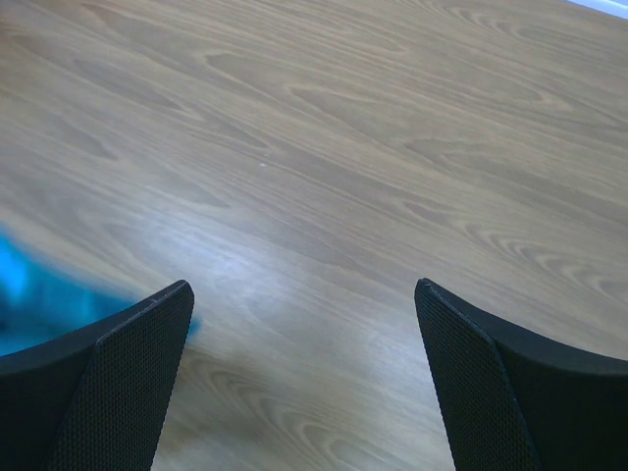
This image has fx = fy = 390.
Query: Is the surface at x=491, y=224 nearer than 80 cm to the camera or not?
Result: yes
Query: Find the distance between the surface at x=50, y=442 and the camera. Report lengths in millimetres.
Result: 71 mm
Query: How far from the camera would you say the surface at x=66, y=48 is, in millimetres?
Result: 446 mm
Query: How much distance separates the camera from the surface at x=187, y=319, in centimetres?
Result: 14.5 cm
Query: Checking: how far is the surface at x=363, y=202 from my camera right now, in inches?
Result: 14.2 in
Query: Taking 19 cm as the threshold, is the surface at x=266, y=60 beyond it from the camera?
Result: yes
